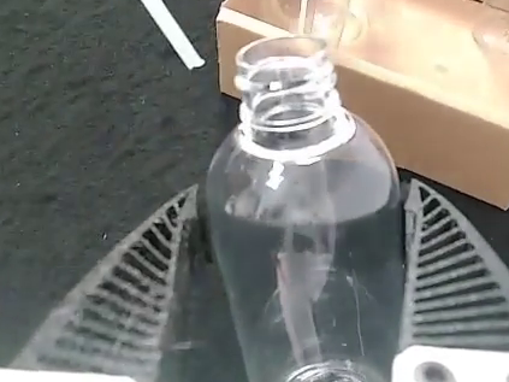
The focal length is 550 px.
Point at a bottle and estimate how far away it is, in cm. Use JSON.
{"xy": [306, 212], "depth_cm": 10.8}
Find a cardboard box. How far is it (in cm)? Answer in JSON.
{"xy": [439, 100], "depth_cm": 22.9}
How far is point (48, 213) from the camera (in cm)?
23.4
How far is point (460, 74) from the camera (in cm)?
29.9
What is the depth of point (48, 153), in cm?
25.3
